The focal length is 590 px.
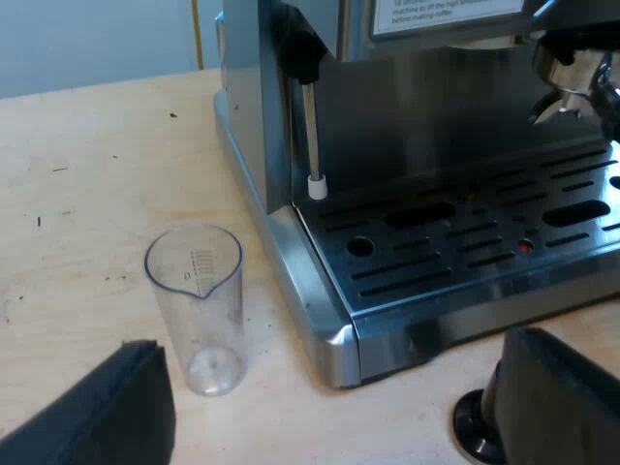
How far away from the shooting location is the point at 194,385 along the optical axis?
1.237 feet

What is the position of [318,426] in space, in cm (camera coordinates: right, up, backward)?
(0.0, -11.3, -37.1)

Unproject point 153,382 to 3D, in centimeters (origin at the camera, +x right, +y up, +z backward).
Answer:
(-3.0, -2.5, -10.8)

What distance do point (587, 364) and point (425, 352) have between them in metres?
0.292

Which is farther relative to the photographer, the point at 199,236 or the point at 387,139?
the point at 387,139

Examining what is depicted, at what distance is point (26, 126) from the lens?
58.4 centimetres

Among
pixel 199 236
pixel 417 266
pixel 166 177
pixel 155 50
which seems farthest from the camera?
pixel 155 50

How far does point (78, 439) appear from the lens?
8.1cm

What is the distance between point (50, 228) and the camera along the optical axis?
0.487 m

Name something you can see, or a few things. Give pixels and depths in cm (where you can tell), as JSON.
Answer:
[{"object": "slotted drip tray", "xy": [484, 237], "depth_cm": 41.4}, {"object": "wooden table", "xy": [87, 184], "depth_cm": 52.7}, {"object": "espresso machine", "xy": [282, 107], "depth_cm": 37.3}, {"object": "steam wand", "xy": [312, 136], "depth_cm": 37.1}, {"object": "label", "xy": [437, 12]}, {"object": "measuring glass", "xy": [198, 310]}]

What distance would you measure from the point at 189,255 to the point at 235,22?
0.166m

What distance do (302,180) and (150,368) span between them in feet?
1.046

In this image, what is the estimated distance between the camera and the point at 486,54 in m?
0.407

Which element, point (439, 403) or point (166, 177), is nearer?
point (439, 403)

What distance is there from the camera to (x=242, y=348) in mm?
374

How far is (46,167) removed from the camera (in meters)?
0.541

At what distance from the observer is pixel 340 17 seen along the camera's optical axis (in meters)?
0.230

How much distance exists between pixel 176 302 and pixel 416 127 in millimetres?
218
